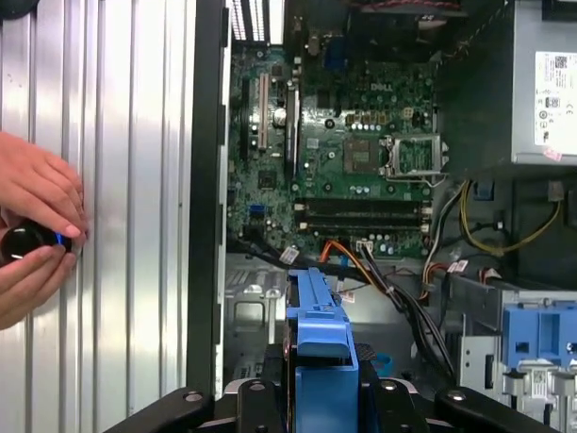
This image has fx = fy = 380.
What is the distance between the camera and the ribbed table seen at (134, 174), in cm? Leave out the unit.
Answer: 45.4
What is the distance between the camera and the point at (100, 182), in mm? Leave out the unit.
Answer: 452
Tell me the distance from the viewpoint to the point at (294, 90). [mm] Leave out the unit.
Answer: 374
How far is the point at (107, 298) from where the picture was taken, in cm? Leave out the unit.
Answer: 45.2
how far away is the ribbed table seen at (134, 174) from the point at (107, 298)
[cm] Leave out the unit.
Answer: 15.3
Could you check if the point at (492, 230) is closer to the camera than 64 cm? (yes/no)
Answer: yes
